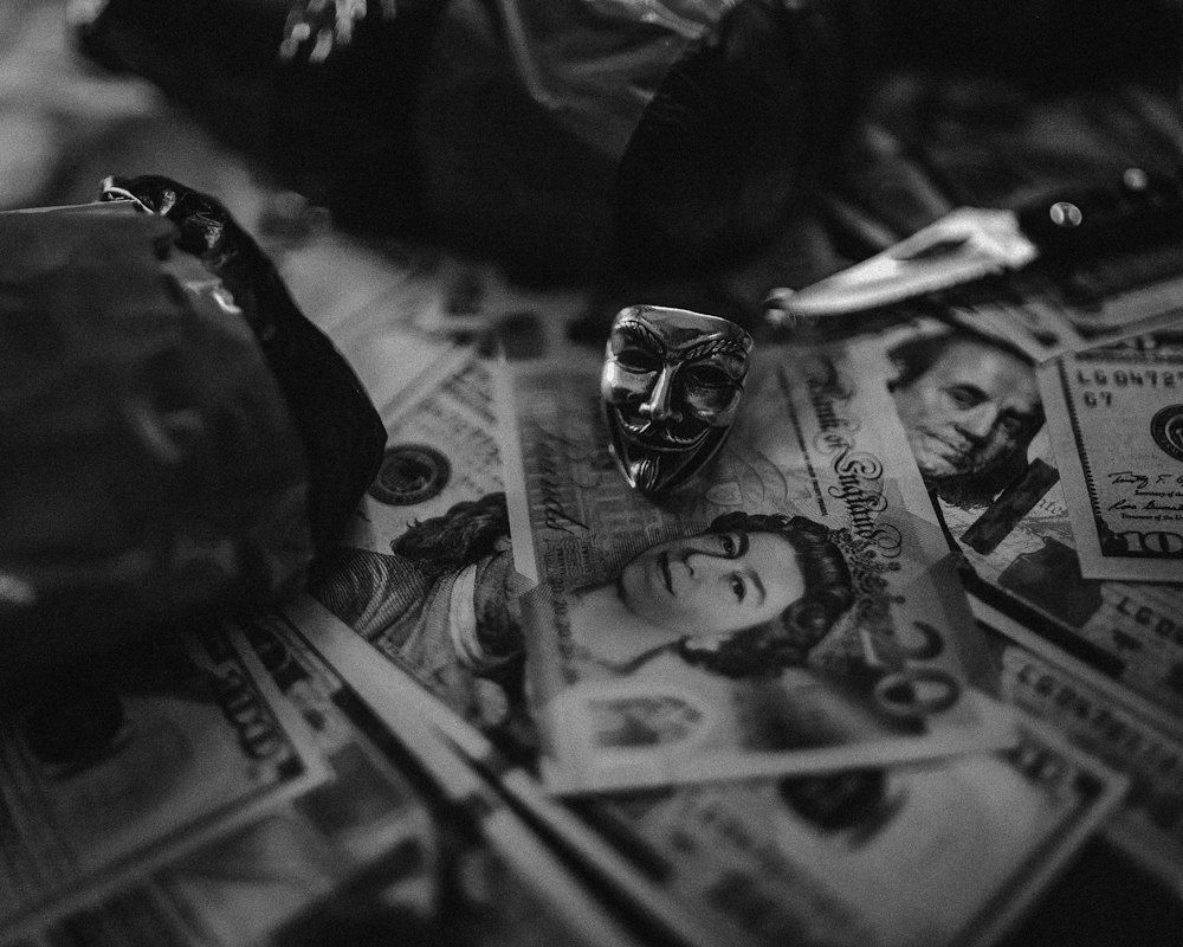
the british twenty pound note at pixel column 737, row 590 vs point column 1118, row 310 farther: point column 1118, row 310
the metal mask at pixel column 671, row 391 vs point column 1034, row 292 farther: point column 1034, row 292
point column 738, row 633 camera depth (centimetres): 23
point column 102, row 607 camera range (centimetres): 21
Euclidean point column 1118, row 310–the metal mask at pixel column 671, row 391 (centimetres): 10
